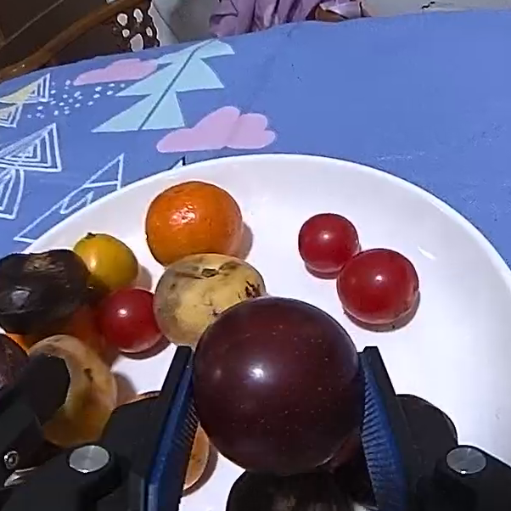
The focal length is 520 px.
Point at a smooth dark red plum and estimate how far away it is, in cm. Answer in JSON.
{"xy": [276, 385], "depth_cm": 9.8}
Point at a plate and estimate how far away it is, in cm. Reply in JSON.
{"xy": [480, 305], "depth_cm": 19.1}
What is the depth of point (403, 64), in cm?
37.1
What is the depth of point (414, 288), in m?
0.205
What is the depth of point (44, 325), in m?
0.186
